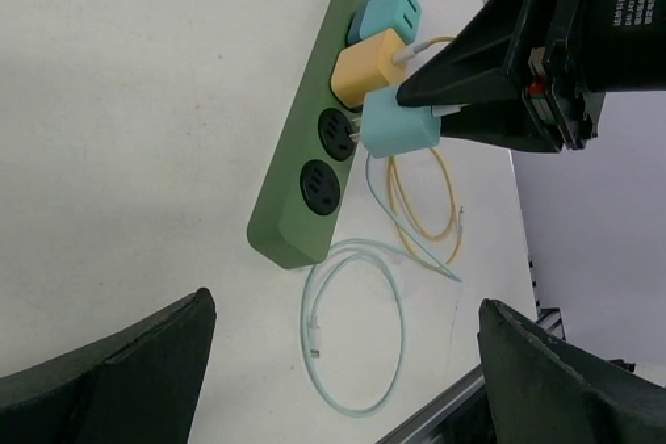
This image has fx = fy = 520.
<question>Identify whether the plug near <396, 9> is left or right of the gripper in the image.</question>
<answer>right</answer>
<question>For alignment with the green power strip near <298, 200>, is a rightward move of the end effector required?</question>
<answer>No.</answer>
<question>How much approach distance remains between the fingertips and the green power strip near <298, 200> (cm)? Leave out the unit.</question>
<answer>14.3</answer>
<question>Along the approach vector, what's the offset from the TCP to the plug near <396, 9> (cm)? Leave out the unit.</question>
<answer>26.9</answer>
